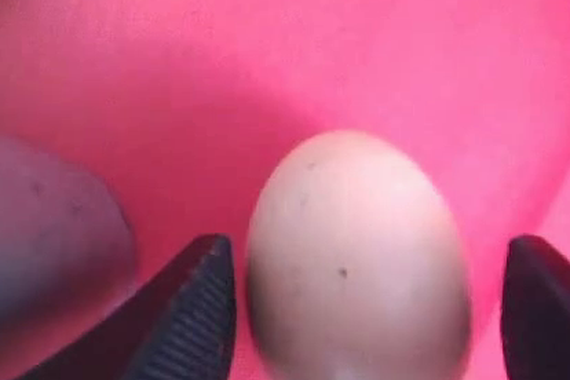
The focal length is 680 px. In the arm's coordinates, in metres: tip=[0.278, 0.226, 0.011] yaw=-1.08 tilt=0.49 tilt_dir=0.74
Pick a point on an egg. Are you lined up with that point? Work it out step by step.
Egg: at (358, 291)
Spot straight below the gripper: (375, 286)
Gap right in the image ≈ -0.001 m
Gap up in the image ≈ 0.002 m
Image right, in the arm's axes = (cos(yaw), sin(yaw)) = (cos(-1.08), sin(-1.08)) = (0.471, -0.882)
Image up, in the arm's axes = (-sin(yaw), cos(yaw)) = (0.882, 0.471)
Move = gap right * image right + gap up * image up = -0.001 * (0.471, -0.882) + 0.002 * (0.882, 0.471) = (0.001, 0.002) m
New position = tip + move = (0.278, 0.226) + (0.001, 0.002) = (0.279, 0.228) m
Length of the move = sqrt(0.001^2 + 0.002^2) = 0.002 m
Lined up (within 0.02 m)? 0.002 < 0.02, so yes
